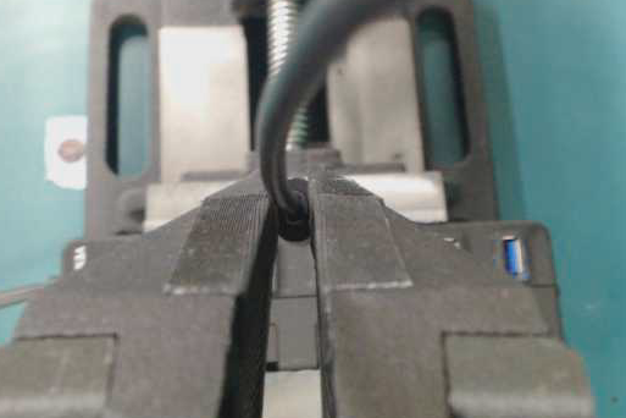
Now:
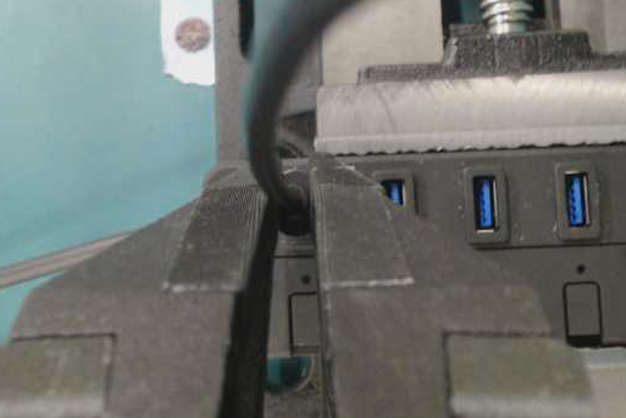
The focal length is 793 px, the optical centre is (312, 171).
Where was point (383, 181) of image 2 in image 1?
hidden
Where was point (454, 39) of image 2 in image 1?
[249, 153]
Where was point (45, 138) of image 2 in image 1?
out of view
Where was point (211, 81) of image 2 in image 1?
[82, 186]
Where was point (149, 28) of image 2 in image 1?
[36, 145]
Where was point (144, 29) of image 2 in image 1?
[32, 146]
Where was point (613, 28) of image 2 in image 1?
[369, 148]
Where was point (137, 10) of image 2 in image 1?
[28, 131]
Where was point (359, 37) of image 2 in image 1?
[188, 152]
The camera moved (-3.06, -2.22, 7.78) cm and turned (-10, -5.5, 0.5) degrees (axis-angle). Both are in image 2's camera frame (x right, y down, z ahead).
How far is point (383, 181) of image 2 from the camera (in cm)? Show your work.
Match in image 1: hidden, so can't triangulate
Depth by eye ≈ 18.3 cm
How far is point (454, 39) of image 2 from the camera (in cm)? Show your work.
Match in image 1: (249, 153)
Lens distortion: small
Without the rotation = (249, 153) rotated by (10, 5.5, -0.5) degrees = (324, 13)
Parallax in x = 324 - 454 = -130 px
Pixels from centre = 324 - 312 = 12 px
Depth = (focal length · move right - pixels from centre · move ahead) / parallax = (793 · (-3.06) - 12 · 7.78) / (-130) = (-2426.58 - 93.36) / (-130) = -2519.94 / (-130) = 19.4 cm
